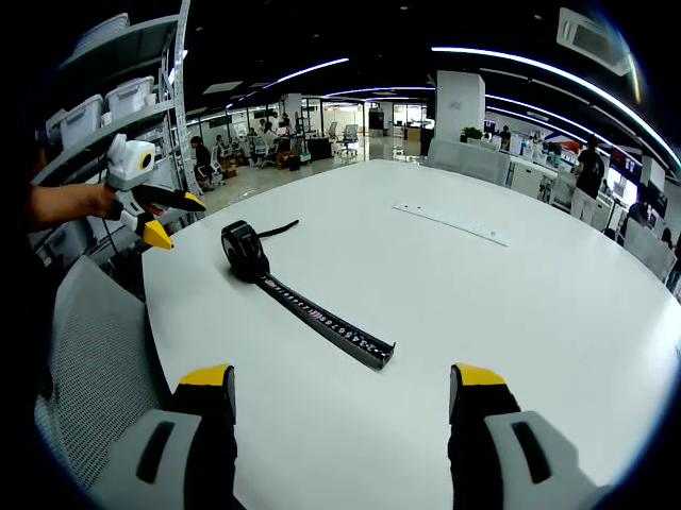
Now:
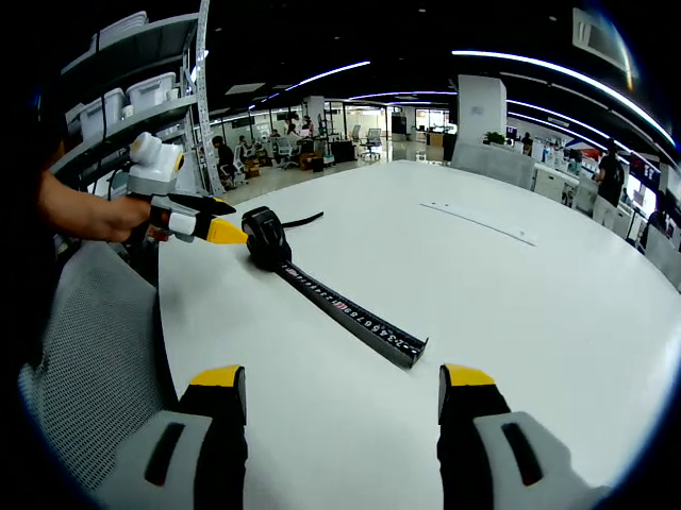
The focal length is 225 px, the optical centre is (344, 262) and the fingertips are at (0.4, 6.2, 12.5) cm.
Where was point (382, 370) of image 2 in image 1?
[356, 372]
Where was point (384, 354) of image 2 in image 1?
[357, 357]
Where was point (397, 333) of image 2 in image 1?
[368, 338]
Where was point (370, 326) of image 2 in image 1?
[344, 333]
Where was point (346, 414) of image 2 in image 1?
[326, 413]
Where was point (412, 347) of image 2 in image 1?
[381, 351]
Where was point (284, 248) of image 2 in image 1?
[262, 260]
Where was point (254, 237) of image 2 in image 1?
[234, 251]
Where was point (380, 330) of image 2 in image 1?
[352, 336]
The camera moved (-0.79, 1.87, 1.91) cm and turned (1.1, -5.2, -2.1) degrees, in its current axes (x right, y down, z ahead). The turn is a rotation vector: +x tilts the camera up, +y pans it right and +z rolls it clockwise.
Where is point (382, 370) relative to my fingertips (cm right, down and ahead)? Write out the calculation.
In image 1: (356, 372)
Lens distortion: small
With the camera's turn undone = (356, 372) rotated by (-1.1, 5.2, 2.1) degrees = (373, 379)
Disparity in x = 373 - 382 = -9 px, too small to triangulate
Depth by eye ≈ 18.4 cm
Right of the camera ≈ 3.5 cm
Down from the camera ≈ 9.7 cm
Offset = (right, down, depth) - fingertips = (3.5, 9.7, 18.4) - (0.4, 6.2, 12.5) = (3.1, 3.5, 5.9) cm
Would the fingertips close on that exact spot? no
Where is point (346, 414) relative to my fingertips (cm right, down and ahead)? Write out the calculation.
In image 1: (326, 413)
Lens distortion: too large to triangulate
Depth by eye ≈ 15.1 cm
Right of the camera ≈ 0.2 cm
Down from the camera ≈ 12.2 cm
Offset = (right, down, depth) - fingertips = (0.2, 12.2, 15.1) - (0.4, 6.2, 12.5) = (-0.2, 6.0, 2.6) cm
Would the fingertips close on that exact spot? no
